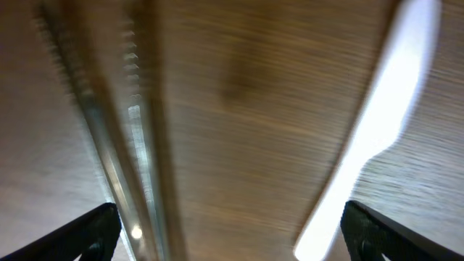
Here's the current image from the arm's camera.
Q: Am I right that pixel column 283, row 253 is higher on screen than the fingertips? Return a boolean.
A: False.
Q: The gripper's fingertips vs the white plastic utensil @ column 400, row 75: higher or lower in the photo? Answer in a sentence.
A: The gripper's fingertips are lower in the photo.
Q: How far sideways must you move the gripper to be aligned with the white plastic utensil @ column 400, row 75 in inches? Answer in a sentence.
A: My estimate is 3.2 inches right.
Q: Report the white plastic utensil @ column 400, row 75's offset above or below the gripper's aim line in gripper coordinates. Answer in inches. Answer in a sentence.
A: It's 1.8 inches up in the gripper's frame.
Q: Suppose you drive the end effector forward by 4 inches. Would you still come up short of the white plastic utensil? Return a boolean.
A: False
